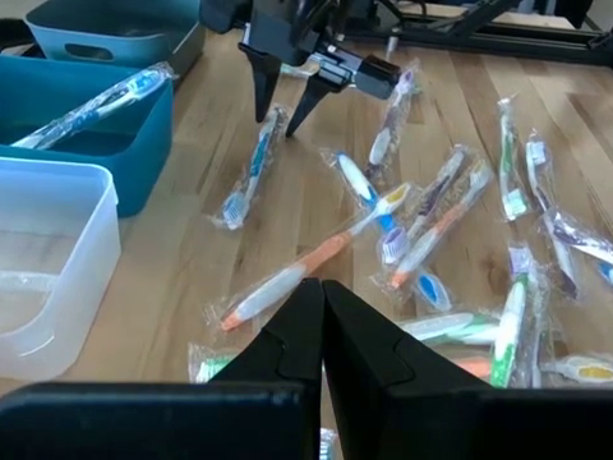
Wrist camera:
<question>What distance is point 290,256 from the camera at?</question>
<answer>Looks like 12.5 in.</answer>
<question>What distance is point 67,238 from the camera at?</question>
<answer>Looks like 12.1 in.</answer>
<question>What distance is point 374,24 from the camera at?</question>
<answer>Looks like 23.8 in.</answer>
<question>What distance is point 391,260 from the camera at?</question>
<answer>Looks like 12.4 in.</answer>
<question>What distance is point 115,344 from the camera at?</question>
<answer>Looks like 10.0 in.</answer>
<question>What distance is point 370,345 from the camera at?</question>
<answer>Looks like 2.8 in.</answer>
